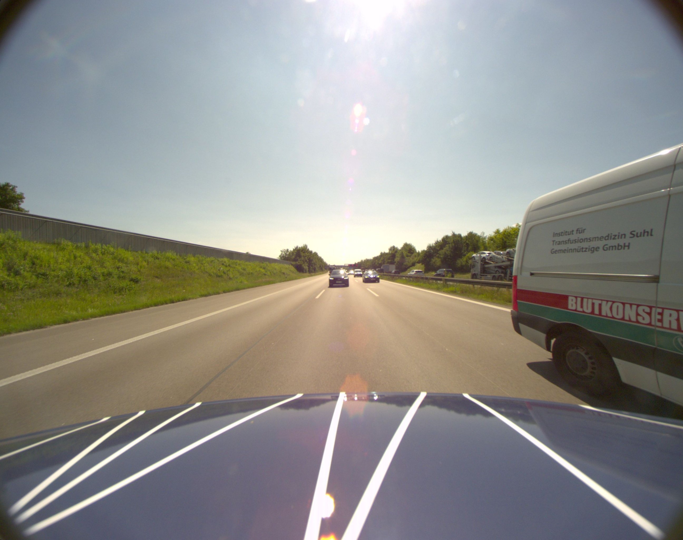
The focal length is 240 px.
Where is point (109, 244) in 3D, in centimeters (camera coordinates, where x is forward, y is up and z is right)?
(1920, 228, -1865)

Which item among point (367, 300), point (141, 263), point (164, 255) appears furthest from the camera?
point (164, 255)

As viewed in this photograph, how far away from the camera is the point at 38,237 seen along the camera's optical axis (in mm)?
14739

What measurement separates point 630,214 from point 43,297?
19036 mm

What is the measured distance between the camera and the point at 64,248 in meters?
15.3

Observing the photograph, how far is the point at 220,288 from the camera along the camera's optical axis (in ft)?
69.4

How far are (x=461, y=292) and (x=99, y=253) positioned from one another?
23.6 metres

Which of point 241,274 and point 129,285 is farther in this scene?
point 241,274

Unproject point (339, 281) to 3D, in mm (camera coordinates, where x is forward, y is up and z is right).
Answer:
(22291, -859, -335)

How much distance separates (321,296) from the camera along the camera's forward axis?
15576 mm

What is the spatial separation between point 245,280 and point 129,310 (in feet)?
65.5

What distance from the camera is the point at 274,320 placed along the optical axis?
27.8 feet

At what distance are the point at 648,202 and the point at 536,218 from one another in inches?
46.3

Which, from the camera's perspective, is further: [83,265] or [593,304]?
[83,265]

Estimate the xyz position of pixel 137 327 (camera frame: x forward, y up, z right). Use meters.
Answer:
(8.08, -1.83, -6.91)

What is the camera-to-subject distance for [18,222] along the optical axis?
13.8m

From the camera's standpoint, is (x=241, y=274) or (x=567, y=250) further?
(x=241, y=274)

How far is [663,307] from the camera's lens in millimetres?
1950

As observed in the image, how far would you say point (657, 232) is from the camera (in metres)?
2.16

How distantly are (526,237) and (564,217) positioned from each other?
1.93ft

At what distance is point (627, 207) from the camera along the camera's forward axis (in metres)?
2.46

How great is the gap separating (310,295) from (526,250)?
13626 mm

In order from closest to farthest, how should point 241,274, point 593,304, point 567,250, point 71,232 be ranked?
point 593,304
point 567,250
point 71,232
point 241,274
